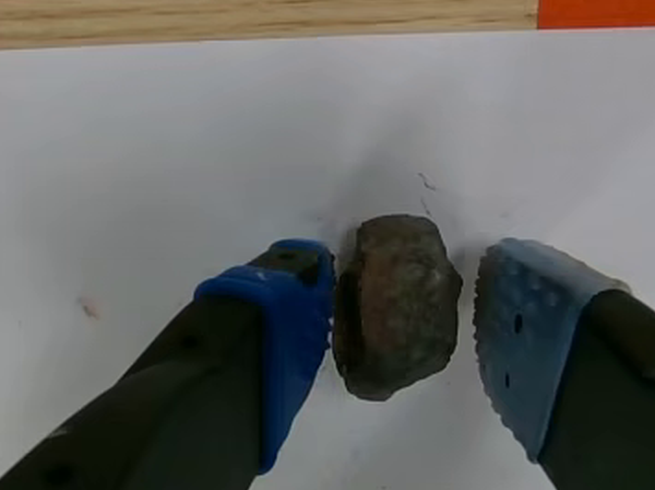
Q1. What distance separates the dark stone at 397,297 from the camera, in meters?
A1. Close to 0.121 m.

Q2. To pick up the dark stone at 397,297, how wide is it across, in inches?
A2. My estimate is 0.8 in.

